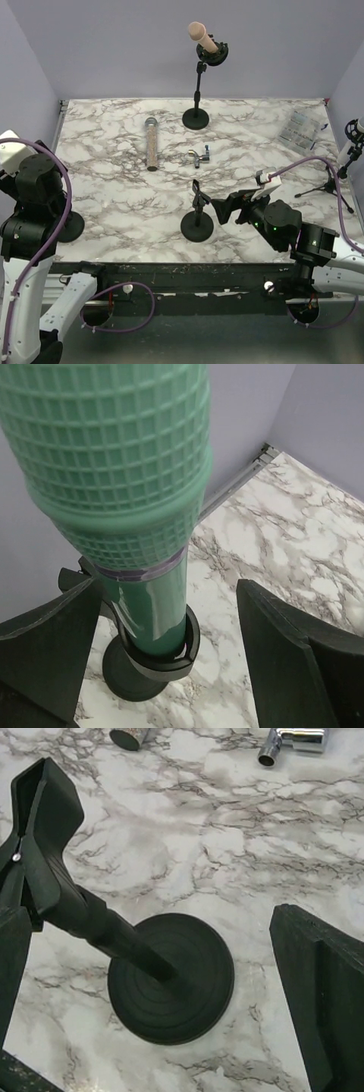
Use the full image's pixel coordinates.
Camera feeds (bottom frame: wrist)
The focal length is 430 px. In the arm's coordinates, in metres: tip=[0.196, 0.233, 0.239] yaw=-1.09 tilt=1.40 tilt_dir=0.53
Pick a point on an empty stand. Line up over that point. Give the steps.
Empty stand: at (175, 984)
Spot straight below the gripper: (248, 1022)
Gap right in the picture ≈ -0.054 m
Gap up in the picture ≈ 0.030 m
Picture right, in the arm's axes = (cos(yaw), sin(yaw)) = (cos(-1.09), sin(-1.09)) = (0.462, -0.887)
Picture up, in the arm's axes = (-sin(yaw), cos(yaw)) = (0.887, 0.462)
Move = gap right * picture right + gap up * picture up = -0.054 * (0.462, -0.887) + 0.030 * (0.887, 0.462) = (0.002, 0.062) m
Goal = tip + move = (0.196, 0.233) + (0.002, 0.062) = (0.198, 0.295) m
Length of the move = sqrt(0.002^2 + 0.062^2) = 0.062 m
Lined up already (within 0.02 m)? 0.062 >= 0.02, so no
